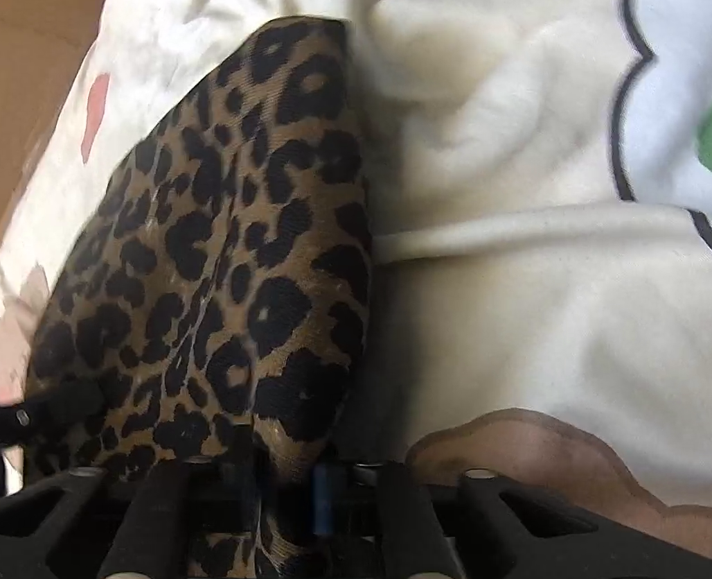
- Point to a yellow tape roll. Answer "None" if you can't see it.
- None
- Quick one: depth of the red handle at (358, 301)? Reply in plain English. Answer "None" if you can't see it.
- None
- What's the depth to the surface at (80, 113)? Reply in plain English.
- The surface at (80, 113) sits 15.0 inches from the camera.
- sheet visible? True or false?
- True
